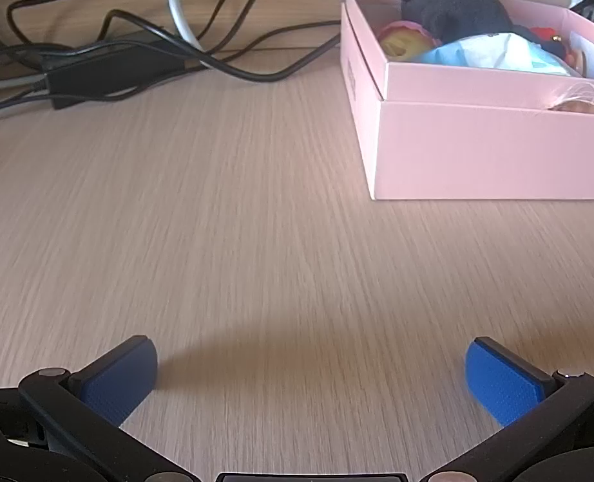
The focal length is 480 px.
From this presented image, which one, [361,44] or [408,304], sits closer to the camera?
[408,304]

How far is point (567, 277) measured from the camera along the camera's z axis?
0.186 m

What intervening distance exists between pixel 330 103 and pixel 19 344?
9.56 inches

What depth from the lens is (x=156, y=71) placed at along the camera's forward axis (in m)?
0.355

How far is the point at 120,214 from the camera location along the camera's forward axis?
0.737ft

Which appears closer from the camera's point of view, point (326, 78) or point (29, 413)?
point (29, 413)

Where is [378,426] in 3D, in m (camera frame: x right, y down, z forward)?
(0.025, 0.057, 0.140)

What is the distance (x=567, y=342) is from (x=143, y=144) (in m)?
0.248

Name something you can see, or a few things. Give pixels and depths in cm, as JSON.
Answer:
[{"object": "pink cardboard box", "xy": [534, 151], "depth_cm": 21.0}, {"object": "pale wood-grain worktop", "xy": [244, 215], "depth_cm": 22.2}]

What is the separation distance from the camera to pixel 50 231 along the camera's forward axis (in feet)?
0.705

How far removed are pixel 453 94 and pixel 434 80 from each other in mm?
11

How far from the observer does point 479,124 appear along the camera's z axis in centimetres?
20.2

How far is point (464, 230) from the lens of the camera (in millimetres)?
212

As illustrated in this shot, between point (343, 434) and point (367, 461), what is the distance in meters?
0.011

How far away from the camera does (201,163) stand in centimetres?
25.9

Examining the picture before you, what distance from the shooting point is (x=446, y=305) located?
6.98 inches

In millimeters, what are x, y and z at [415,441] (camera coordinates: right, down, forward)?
(36, 61, 135)

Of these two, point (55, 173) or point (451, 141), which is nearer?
point (451, 141)
